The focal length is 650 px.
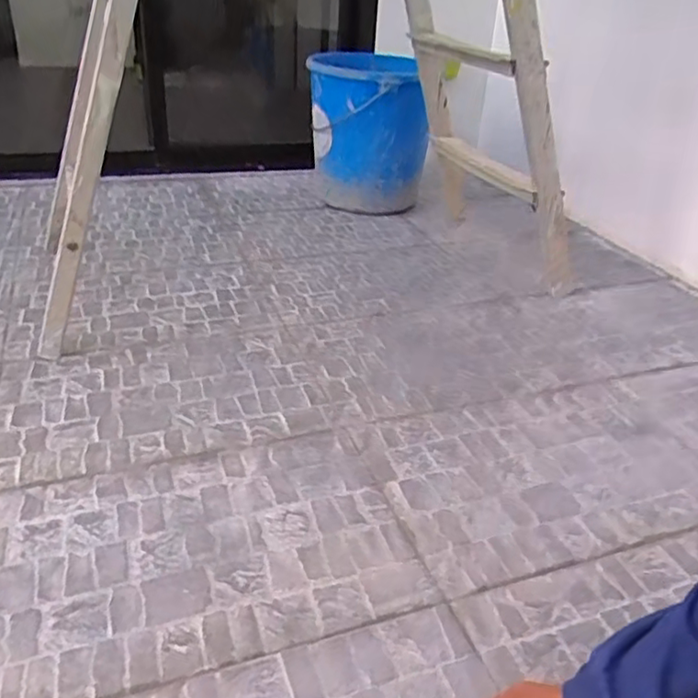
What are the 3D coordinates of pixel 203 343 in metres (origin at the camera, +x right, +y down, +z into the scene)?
(-0.241, -0.008, 1.074)

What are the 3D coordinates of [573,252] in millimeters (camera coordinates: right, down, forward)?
(513, -221, 1483)

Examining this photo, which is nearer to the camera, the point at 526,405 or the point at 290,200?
the point at 526,405

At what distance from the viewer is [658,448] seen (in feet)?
2.997

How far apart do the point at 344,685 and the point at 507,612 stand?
0.612ft

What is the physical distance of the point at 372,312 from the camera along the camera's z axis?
1208 millimetres

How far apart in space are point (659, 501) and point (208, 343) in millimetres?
701

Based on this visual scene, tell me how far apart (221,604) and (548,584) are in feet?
1.123

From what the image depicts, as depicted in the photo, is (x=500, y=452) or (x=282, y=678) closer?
(x=282, y=678)

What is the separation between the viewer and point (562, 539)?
74.8 centimetres

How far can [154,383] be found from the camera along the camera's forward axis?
0.962 metres

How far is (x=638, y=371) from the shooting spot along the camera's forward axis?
3.568ft

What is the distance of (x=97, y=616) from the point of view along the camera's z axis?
2.042 feet

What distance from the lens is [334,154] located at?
1.562 m

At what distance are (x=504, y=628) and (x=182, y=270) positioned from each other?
934 millimetres

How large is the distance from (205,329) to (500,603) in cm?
67.0

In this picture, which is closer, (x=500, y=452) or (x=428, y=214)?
(x=500, y=452)

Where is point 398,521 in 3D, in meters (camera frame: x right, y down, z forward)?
(0.057, 0.201, 0.758)

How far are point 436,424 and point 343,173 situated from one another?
85.9cm

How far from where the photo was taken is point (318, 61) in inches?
57.89

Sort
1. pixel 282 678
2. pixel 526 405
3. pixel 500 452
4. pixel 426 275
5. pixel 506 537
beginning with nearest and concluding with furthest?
pixel 282 678 < pixel 506 537 < pixel 500 452 < pixel 526 405 < pixel 426 275

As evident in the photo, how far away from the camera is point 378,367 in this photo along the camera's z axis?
1.029 meters

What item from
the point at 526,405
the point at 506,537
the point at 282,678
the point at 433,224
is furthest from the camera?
the point at 433,224
